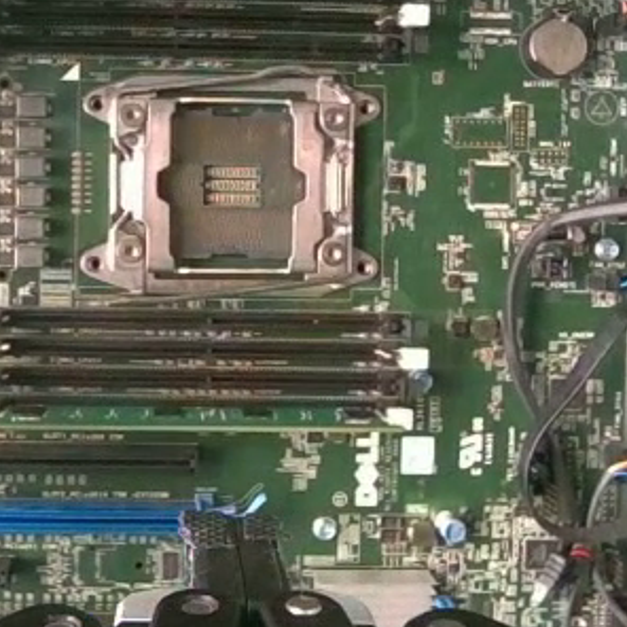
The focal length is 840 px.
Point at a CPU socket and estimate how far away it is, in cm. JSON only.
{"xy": [229, 168], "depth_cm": 29.2}
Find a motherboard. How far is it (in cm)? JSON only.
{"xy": [174, 200], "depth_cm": 29.1}
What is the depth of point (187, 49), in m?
0.29
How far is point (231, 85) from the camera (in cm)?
29.2
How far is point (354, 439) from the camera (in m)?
0.30
